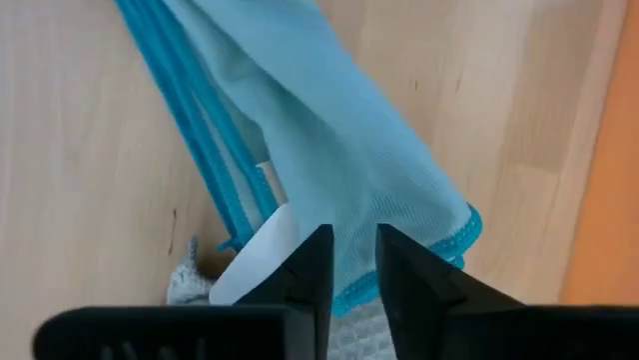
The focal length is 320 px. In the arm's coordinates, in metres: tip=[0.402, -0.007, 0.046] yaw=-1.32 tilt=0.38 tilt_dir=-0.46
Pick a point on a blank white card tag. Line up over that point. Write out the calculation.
Blank white card tag: pixel (274, 243)
Spot straight below the gripper: (317, 215)
Error right in the image ≈ -0.024 m
Error up in the image ≈ -0.007 m
Image right, in the arm's axes = (cos(yaw), sin(yaw)) = (cos(-1.32), sin(-1.32)) = (0.248, -0.969)
Image up, in the arm's axes = (-sin(yaw), cos(yaw)) = (0.969, 0.248)
Move = error right × image right + error up × image up = -0.024 × (0.248, -0.969) + (-0.007) × (0.969, 0.248) = (-0.013, 0.022) m
New position = tip + move = (0.402, -0.007) + (-0.013, 0.022) = (0.389, 0.015) m
Distance to move = √((-0.013)² + 0.022²) = 0.026 m
Already lined up (within 0.02 m)? 0.026 ≥ 0.02, so no
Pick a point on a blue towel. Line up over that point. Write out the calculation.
Blue towel: pixel (274, 100)
Spot straight below the gripper: (317, 215)
Error right in the image ≈ -0.022 m
Error up in the image ≈ 0.052 m
Image right, in the arm's axes = (cos(yaw), sin(yaw)) = (cos(-1.32), sin(-1.32)) = (0.248, -0.969)
Image up, in the arm's axes = (-sin(yaw), cos(yaw)) = (0.969, 0.248)
Move = error right × image right + error up × image up = -0.022 × (0.248, -0.969) + 0.052 × (0.969, 0.248) = (0.045, 0.034) m
New position = tip + move = (0.402, -0.007) + (0.045, 0.034) = (0.447, 0.027) m
Distance to move = √(0.045² + 0.034²) = 0.056 m
Already lined up (within 0.02 m)? 0.056 ≥ 0.02, so no
